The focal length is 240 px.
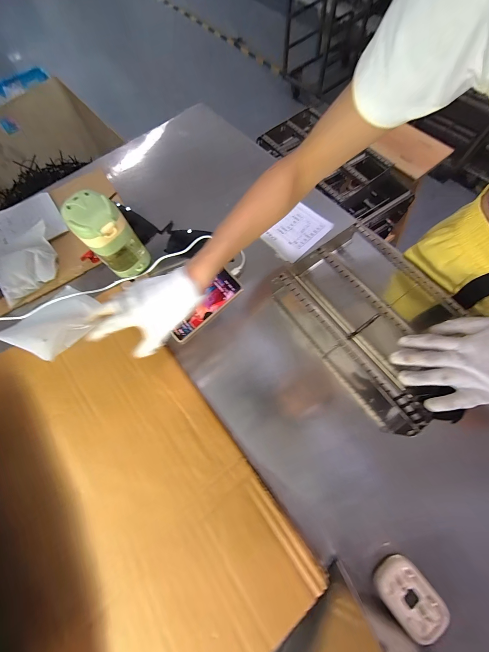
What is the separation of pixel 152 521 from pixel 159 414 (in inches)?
5.70

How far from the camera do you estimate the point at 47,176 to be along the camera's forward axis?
1.35 meters

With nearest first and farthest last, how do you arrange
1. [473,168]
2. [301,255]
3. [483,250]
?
1. [483,250]
2. [301,255]
3. [473,168]

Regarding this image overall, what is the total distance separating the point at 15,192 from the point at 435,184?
243.3 centimetres

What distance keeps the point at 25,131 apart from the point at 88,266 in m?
1.31

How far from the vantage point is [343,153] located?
294 millimetres

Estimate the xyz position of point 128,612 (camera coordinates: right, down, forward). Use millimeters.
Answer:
(-148, 364, 308)

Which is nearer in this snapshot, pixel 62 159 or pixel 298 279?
pixel 298 279

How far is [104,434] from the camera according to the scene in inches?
15.39

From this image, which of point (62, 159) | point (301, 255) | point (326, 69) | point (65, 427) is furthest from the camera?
point (326, 69)

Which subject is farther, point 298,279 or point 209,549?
point 298,279

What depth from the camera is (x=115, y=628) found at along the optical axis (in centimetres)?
30.0

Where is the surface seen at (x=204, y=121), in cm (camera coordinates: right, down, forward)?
(-10.8, -55.1, 65.4)

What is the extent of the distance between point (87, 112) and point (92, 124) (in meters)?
0.06

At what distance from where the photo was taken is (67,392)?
0.41 meters

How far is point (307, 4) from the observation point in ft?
5.80

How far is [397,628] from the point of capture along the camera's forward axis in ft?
0.95

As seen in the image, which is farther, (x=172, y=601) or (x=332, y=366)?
(x=332, y=366)

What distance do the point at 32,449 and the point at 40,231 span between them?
42.1 cm

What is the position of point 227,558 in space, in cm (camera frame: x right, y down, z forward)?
(-2.2, 30.8, 32.2)

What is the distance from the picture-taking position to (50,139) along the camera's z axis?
128.3 cm

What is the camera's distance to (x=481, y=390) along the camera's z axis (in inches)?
10.62

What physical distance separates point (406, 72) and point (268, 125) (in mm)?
2699
